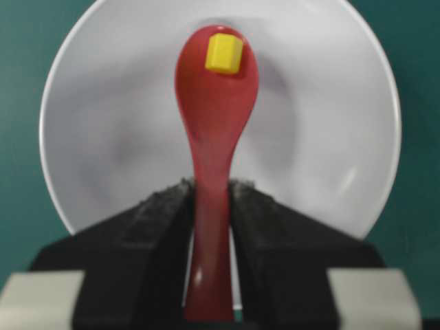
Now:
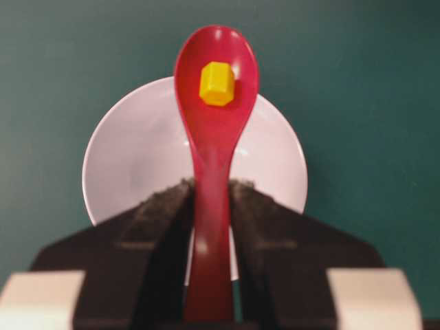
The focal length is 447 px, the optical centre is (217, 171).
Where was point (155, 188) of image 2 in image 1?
[164, 140]
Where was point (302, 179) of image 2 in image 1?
[391, 118]
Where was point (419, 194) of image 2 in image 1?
out of view
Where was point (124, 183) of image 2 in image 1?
[116, 141]
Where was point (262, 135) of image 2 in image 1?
[317, 41]
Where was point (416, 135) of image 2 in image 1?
out of view
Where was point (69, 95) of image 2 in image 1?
[26, 10]
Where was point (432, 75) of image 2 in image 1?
out of view
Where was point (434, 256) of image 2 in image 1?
out of view
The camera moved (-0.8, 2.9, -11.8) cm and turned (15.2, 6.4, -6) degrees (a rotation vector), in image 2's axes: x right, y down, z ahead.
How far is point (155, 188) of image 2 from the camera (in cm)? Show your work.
In image 1: (164, 140)
Lens distortion: small
Corrected for the turn = (164, 140) rotated by (-15.2, -6.4, 6) degrees = (108, 252)
Disparity in y = 252 - 188 = 64 px
Pixels from centre = 252 - 171 = 81 px
Depth = (focal length * move down - pixels from centre * move ahead) / disparity = (447 * 2.9 - 81 * (-11.8)) / 64 = (1296.3 - (-955.8)) / 64 = 2252.1 / 64 = 35.2 cm
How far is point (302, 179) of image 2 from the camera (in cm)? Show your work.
In image 1: (391, 118)
Lens distortion: small
Corrected for the turn = (391, 118) rotated by (-15.2, -6.4, 6) degrees = (335, 252)
Disparity in y = 252 - 179 = 73 px
Pixels from centre = 252 - 171 = 81 px
Depth = (focal length * move down - pixels from centre * move ahead) / disparity = (447 * 2.9 - 81 * (-11.8)) / 73 = (1296.3 - (-955.8)) / 73 = 2252.1 / 73 = 30.9 cm
